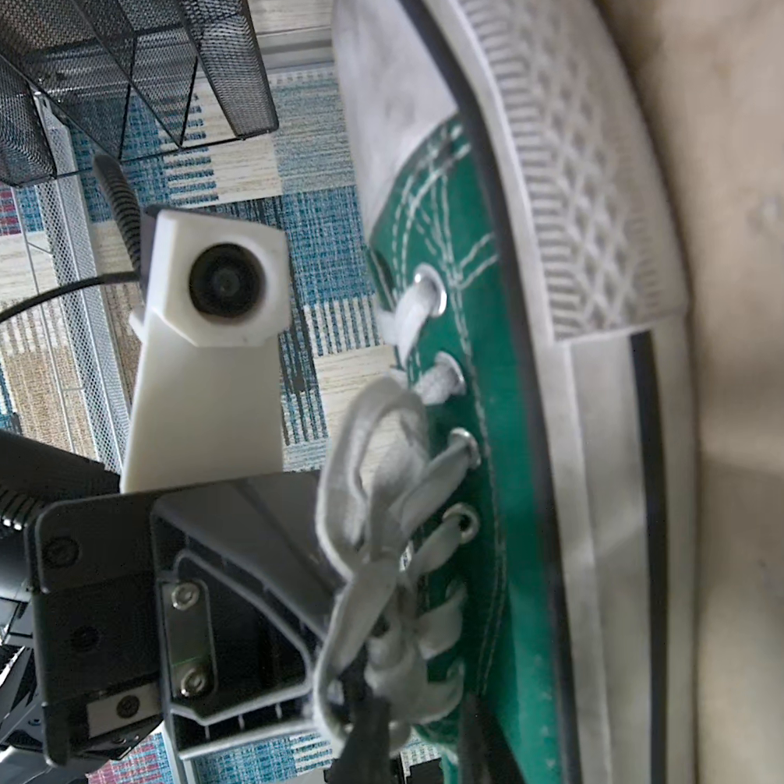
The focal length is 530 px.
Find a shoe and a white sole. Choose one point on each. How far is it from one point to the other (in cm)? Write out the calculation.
Shoe: pixel (512, 190), depth ≈ 8.0 cm
White sole: pixel (527, 40), depth ≈ 7.7 cm
Offset in the image plane ≈ 2.0 cm
Depth offset = 8.0 - 7.7 = 0.3 cm
Distance = sqrt(offset in the image plane^2 + depth offset^2) = sqrt(2.0^2 + 0.3^2) = 2.0 cm
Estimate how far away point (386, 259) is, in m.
0.13
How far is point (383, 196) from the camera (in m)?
0.11
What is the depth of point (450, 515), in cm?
11.8
